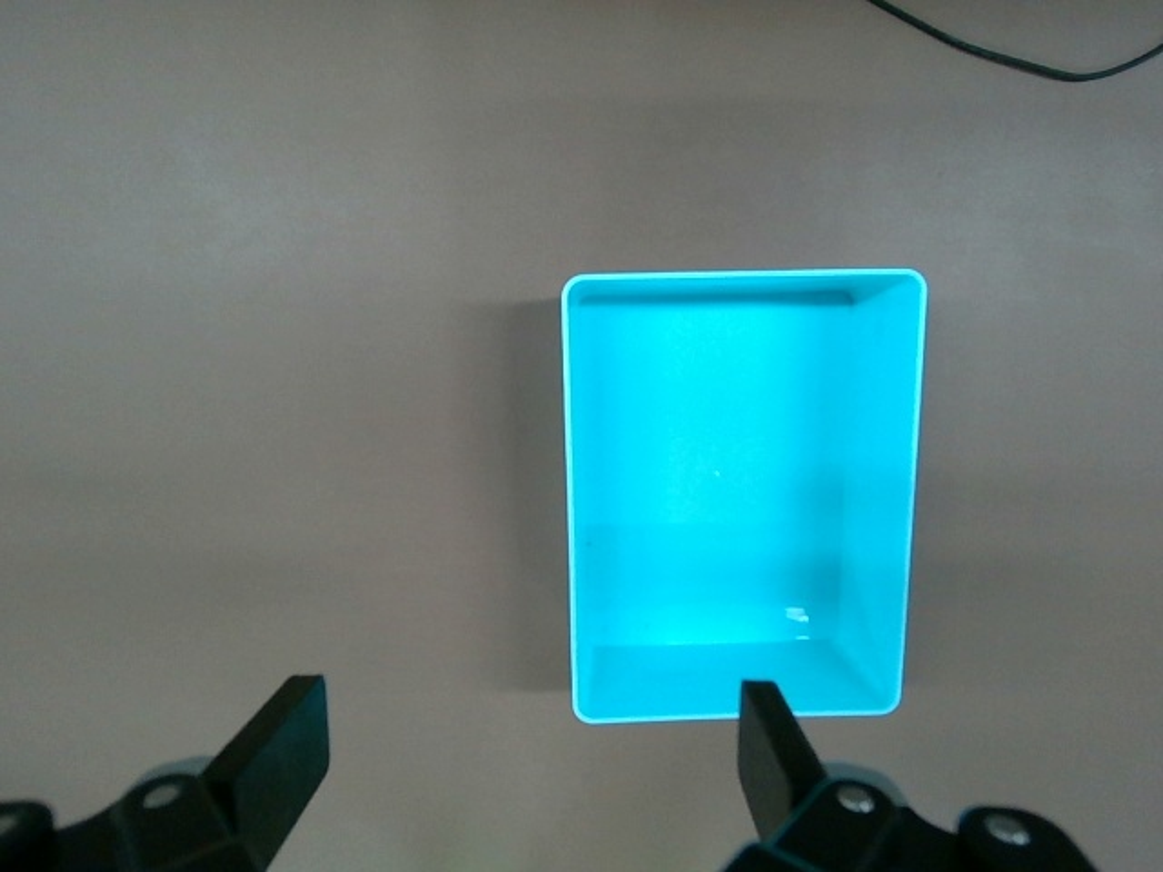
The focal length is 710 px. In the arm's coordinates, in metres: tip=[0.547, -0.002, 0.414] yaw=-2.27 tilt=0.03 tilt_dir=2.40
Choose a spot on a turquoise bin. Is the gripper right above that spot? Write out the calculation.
Turquoise bin: pixel (745, 404)
Going straight down, the gripper lands at: (565, 461)
Offset right in the image ≈ 0.140 m
Offset up in the image ≈ 0.026 m
Image right, in the arm's axes = (cos(yaw), sin(yaw)) = (cos(-2.27), sin(-2.27)) = (-0.644, -0.765)
Image up, in the arm's axes = (-sin(yaw), cos(yaw)) = (0.765, -0.644)
Move = offset right × image right + offset up × image up = 0.140 × (-0.644, -0.765) + 0.026 × (0.765, -0.644) = (-0.070, -0.124) m
Goal = tip + move = (0.547, -0.002) + (-0.070, -0.124) = (0.477, -0.126) m
Length of the move = √((-0.070)² + (-0.124)²) = 0.142 m
Lined up (within 0.02 m)? 0.142 ≥ 0.02, so no
